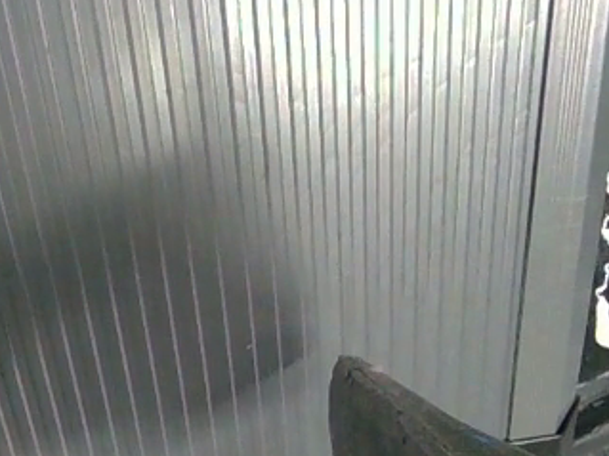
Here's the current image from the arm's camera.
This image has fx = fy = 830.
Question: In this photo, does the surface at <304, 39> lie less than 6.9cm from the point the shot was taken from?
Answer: No.

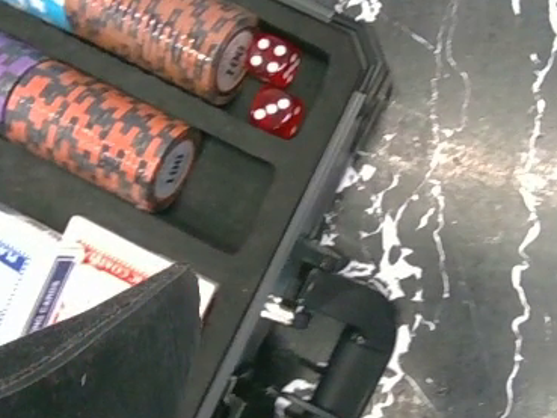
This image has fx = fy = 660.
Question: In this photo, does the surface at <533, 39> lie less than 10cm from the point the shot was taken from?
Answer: No.

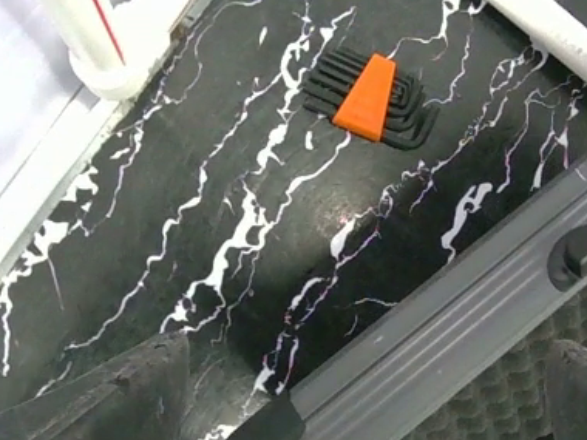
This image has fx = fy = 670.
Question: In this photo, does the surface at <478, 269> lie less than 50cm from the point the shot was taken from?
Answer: Yes.

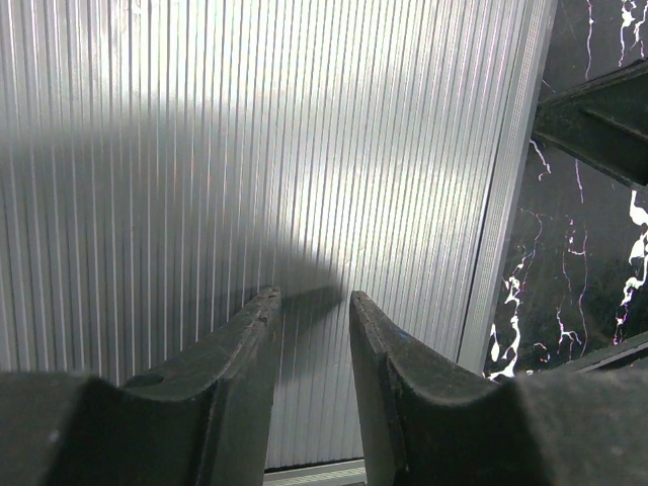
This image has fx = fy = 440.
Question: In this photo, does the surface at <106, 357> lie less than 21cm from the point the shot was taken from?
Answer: Yes.

